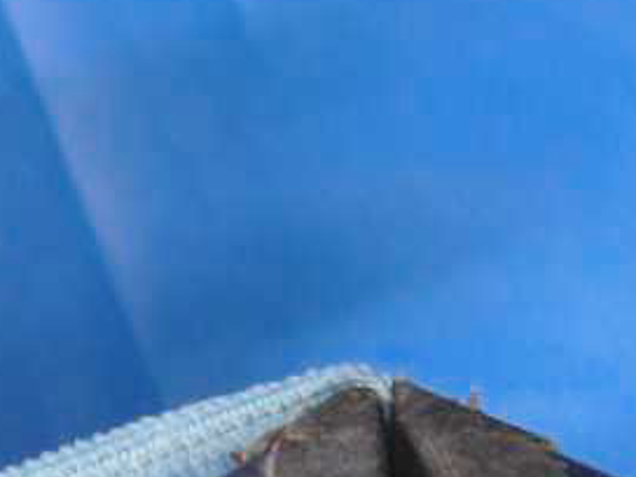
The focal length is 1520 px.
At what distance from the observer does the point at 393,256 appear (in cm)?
28.0

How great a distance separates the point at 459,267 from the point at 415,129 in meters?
0.03

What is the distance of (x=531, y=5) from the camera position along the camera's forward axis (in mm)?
300

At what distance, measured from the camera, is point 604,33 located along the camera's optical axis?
30.1cm

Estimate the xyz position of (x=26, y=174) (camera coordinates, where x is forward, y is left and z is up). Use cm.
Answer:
(26.9, 5.2, 1.1)

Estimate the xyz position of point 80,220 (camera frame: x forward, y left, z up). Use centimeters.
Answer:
(26.9, 4.2, 0.3)

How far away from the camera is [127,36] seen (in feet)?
0.92

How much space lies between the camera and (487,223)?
0.937 feet

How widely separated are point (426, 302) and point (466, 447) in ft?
0.50

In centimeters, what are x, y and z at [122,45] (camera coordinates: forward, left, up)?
(27.9, 3.6, 3.5)

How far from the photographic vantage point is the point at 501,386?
278 mm

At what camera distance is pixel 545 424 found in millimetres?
278

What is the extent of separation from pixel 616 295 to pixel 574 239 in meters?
0.01

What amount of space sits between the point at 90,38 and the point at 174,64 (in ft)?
0.05

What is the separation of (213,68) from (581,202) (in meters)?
0.07

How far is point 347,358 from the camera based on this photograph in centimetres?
27.3

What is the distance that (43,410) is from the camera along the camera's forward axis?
25.9 centimetres
